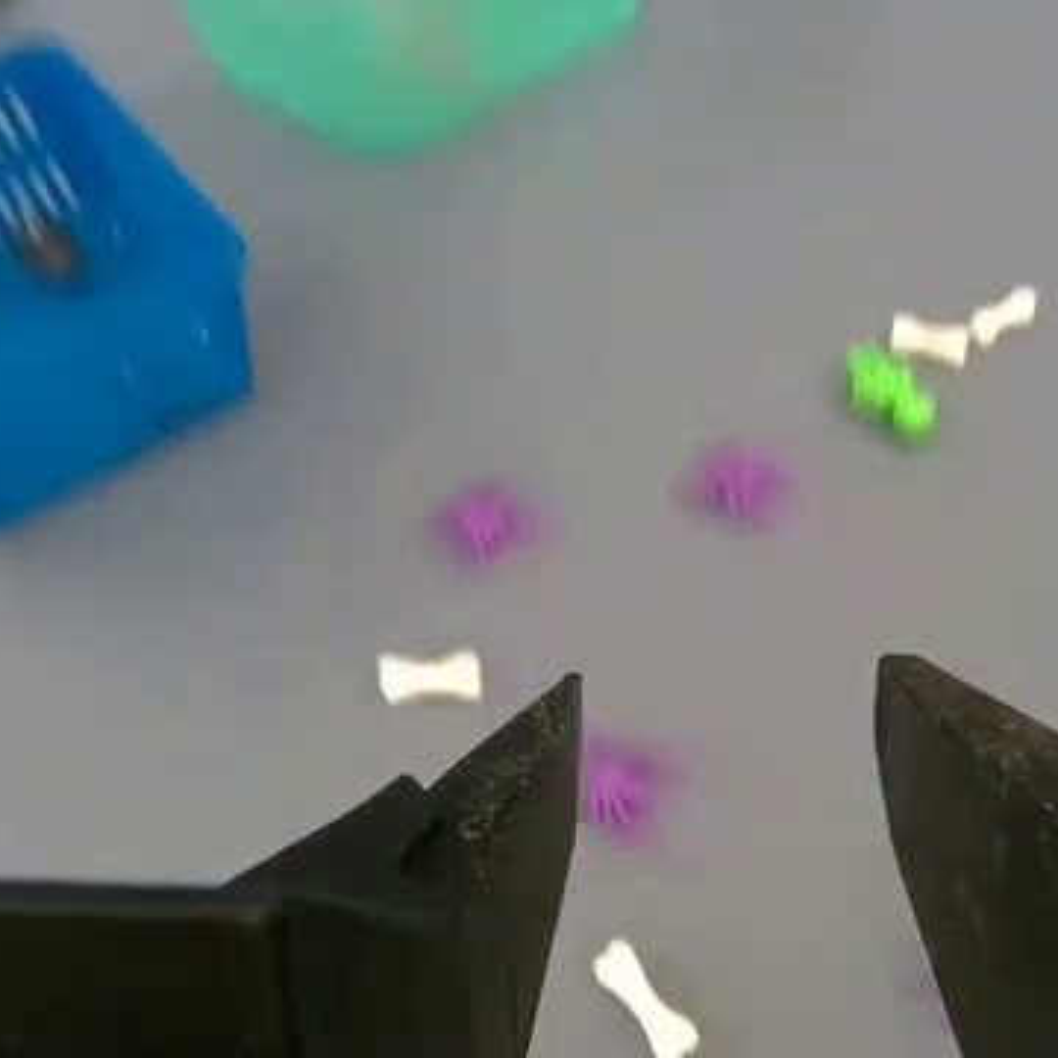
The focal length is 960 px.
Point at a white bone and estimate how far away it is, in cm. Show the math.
Pixel: (412, 677)
Opposite edges: (380, 679), (480, 675)
Apparent size = sqrt((480 - 380)^2 + (679 - 675)^2) = 100 px
True size ≈ 2.5 cm
Depth = focal length * true size / apparent size = 960 * 2.5 / 100 = 24.0 cm
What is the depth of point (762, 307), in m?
0.324
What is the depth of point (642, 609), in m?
0.256
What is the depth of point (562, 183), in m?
0.364
